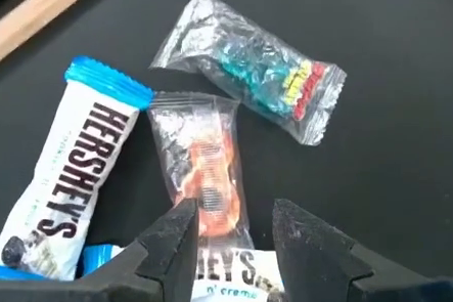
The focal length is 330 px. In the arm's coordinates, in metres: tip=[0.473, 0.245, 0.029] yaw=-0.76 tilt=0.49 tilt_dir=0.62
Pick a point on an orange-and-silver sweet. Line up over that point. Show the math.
Orange-and-silver sweet: pixel (206, 171)
Where the gripper would land: (228, 213)
Offset right in the image ≈ -0.009 m
Offset up in the image ≈ 0.017 m
Image right, in the arm's axes = (cos(yaw), sin(yaw)) = (cos(-0.76), sin(-0.76)) = (0.725, -0.689)
Image up, in the arm's axes = (-sin(yaw), cos(yaw)) = (0.689, 0.725)
Move = offset right × image right + offset up × image up = -0.009 × (0.725, -0.689) + 0.017 × (0.689, 0.725) = (0.005, 0.019) m
New position = tip + move = (0.473, 0.245) + (0.005, 0.019) = (0.478, 0.264) m
Length of the move = √(0.005² + 0.019²) = 0.01965 m
Already lined up (within 0.02 m)? 0.01965 < 0.02, so yes
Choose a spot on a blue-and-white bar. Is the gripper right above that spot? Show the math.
Blue-and-white bar: pixel (74, 197)
Where the gripper would land: (228, 213)
Offset right in the image ≈ -0.059 m
Offset up in the image ≈ 0.006 m
Image right, in the arm's axes = (cos(yaw), sin(yaw)) = (cos(-0.76), sin(-0.76)) = (0.725, -0.689)
Image up, in the arm's axes = (-sin(yaw), cos(yaw)) = (0.689, 0.725)
Move = offset right × image right + offset up × image up = -0.059 × (0.725, -0.689) + 0.006 × (0.689, 0.725) = (-0.039, 0.045) m
New position = tip + move = (0.473, 0.245) + (-0.039, 0.045) = (0.434, 0.290) m
Length of the move = √((-0.039)² + 0.045²) = 0.060 m
Lined up (within 0.02 m)? 0.060 ≥ 0.02, so no
